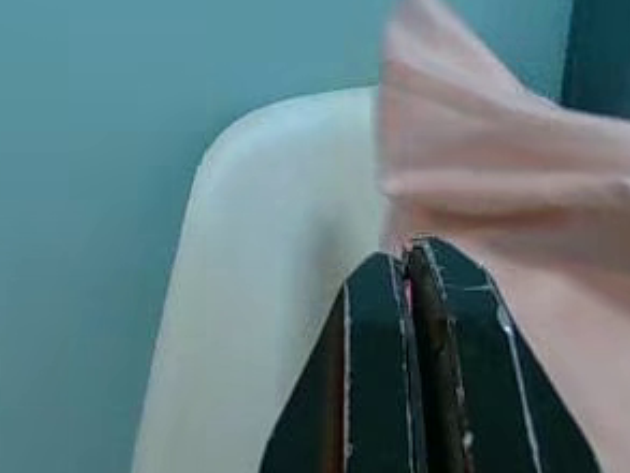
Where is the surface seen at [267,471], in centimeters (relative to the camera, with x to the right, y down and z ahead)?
(-0.4, 2.0, 7.6)

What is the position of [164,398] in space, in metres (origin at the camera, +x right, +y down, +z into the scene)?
(-0.087, 0.093, 0.520)

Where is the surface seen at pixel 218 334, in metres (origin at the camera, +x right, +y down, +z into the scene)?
(-0.056, 0.056, 0.522)

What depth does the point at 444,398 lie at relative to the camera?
0.253ft

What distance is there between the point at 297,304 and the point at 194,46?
0.164m

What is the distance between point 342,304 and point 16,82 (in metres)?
0.436

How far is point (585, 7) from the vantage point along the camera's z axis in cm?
56.3

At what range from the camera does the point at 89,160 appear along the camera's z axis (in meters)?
0.513

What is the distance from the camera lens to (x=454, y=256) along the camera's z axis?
0.089m

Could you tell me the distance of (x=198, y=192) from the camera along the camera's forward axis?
1.665 ft

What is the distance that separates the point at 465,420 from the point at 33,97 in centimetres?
45.7

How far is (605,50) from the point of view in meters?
0.553

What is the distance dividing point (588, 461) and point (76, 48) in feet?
1.493

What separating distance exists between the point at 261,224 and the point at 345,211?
0.052 m

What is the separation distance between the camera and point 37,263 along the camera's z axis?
0.534m

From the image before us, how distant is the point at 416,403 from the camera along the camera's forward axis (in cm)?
7.9

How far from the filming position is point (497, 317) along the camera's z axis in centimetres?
8.2
